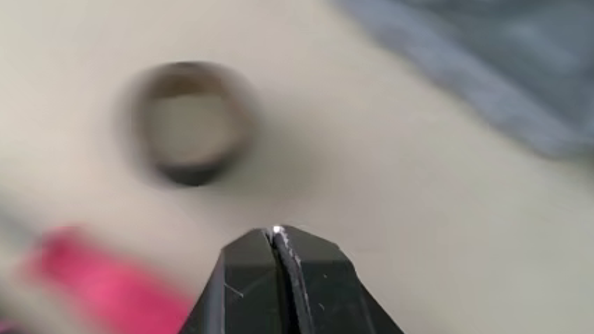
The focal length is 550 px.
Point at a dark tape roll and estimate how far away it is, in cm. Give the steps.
Pixel: (200, 81)
Edge pixels: (133, 127), (254, 120)
Size in pixels = sqrt((254 - 133)^2 + (127 - 120)^2) = 121 px
Real size: about 4.2 cm
Depth = focal length * real size / size in pixels = 550 * 4.2 / 121 = 19.1 cm
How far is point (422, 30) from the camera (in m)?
0.197
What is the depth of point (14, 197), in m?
0.178
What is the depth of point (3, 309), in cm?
16.2
